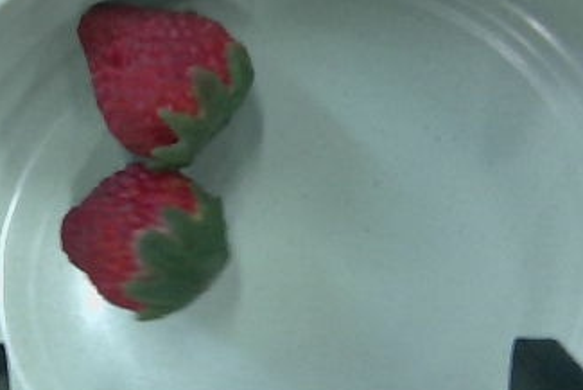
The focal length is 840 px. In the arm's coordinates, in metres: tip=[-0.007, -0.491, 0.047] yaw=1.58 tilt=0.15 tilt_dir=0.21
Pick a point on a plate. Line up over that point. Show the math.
Plate: pixel (467, 159)
Going straight down, the gripper lands at: (243, 255)
Gap right in the image ≈ 0.050 m
Gap up in the image ≈ 0.024 m
Image right, in the arm's axes = (cos(yaw), sin(yaw)) = (cos(1.58), sin(1.58)) = (-0.009, 1.000)
Image up, in the arm's axes = (-sin(yaw), cos(yaw)) = (-1.000, -0.009)
Move = gap right × image right + gap up × image up = 0.050 × (-0.009, 1.000) + 0.024 × (-1.000, -0.009) = (-0.024, 0.050) m
Goal = tip + move = (-0.007, -0.491) + (-0.024, 0.050) = (-0.031, -0.441) m
Length of the move = √((-0.024)² + 0.050²) = 0.055 m
Lined up before moving (within 0.02 m)? 0.055 ≥ 0.02, so no
